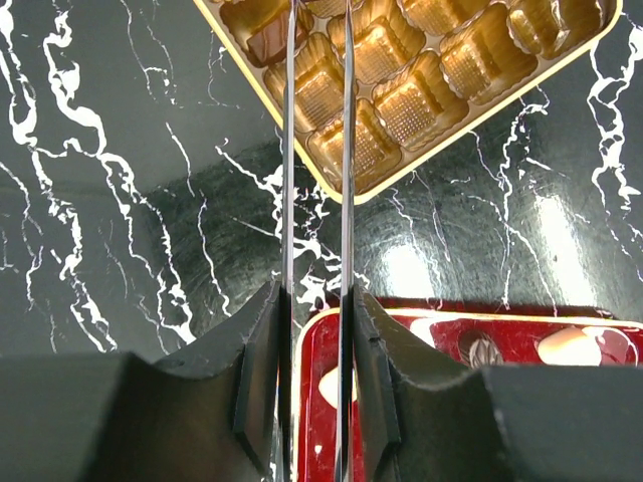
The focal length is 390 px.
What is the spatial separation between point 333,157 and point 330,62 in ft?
0.19

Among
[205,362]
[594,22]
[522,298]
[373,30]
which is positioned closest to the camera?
[205,362]

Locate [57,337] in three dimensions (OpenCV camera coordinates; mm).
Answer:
(-197, 69, 288)

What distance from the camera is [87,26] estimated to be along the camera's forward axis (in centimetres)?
26.9

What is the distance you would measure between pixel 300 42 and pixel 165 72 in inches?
4.34

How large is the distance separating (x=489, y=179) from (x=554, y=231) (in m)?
0.06

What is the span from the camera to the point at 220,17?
211 mm

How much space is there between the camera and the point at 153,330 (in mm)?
283

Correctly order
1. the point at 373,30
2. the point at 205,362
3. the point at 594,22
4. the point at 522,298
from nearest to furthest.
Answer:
the point at 205,362, the point at 594,22, the point at 373,30, the point at 522,298

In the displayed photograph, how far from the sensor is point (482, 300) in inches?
10.59

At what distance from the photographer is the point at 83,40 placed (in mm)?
270

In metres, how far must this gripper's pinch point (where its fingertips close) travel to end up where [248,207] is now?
0.14

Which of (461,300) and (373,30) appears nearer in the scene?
(373,30)

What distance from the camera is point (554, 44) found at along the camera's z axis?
0.776ft

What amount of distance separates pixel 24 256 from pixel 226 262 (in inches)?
5.96

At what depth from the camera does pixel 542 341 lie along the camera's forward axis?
0.26 m

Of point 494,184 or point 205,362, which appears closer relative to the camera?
point 205,362

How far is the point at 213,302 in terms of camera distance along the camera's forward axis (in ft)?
0.92

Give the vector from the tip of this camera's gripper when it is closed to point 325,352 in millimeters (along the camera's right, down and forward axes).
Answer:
(3, 55, 120)

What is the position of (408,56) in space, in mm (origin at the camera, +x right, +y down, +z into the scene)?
(53, -117, 242)

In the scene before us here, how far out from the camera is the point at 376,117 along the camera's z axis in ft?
0.72

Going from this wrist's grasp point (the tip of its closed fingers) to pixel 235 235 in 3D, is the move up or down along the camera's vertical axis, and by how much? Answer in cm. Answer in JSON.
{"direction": "up", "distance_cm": 2.6}

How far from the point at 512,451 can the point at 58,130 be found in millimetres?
332

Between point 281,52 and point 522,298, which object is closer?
point 281,52

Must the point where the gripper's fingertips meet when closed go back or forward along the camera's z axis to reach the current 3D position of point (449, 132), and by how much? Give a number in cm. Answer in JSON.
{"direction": "forward", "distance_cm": 6.1}

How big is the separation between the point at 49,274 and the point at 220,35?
212 millimetres

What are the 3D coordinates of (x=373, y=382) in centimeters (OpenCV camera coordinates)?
(1.1, 3.0, 8.5)
